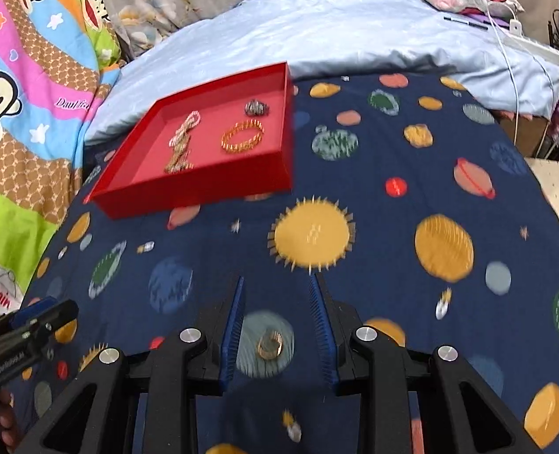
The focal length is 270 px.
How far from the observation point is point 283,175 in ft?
0.790

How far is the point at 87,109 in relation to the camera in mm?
533

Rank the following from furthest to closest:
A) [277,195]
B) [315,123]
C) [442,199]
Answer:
1. [315,123]
2. [277,195]
3. [442,199]

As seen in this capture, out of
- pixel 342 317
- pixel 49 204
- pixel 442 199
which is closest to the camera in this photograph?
pixel 342 317

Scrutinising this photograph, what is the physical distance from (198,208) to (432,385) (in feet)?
0.852

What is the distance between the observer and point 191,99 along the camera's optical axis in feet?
1.355

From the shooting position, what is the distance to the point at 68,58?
20.85 inches

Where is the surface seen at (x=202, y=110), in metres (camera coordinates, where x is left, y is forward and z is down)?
(0.131, 0.425, -0.198)

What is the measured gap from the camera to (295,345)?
17.3 cm

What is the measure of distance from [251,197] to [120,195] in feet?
0.491

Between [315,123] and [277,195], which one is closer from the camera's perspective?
[277,195]

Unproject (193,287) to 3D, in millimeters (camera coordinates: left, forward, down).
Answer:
(73, 221, 52)

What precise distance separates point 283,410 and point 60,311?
185mm

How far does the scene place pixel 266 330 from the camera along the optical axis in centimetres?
18.4

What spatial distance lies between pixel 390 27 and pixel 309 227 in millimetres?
548

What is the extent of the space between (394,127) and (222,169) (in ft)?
0.659

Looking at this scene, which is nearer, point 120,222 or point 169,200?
point 169,200

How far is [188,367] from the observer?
0.225 feet

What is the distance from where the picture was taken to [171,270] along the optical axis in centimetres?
23.8

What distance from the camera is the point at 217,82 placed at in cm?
39.0

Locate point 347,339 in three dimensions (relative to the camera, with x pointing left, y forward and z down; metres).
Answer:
(-0.021, 0.080, 0.036)

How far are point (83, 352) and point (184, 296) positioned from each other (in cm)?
13.7

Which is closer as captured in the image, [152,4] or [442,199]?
[442,199]
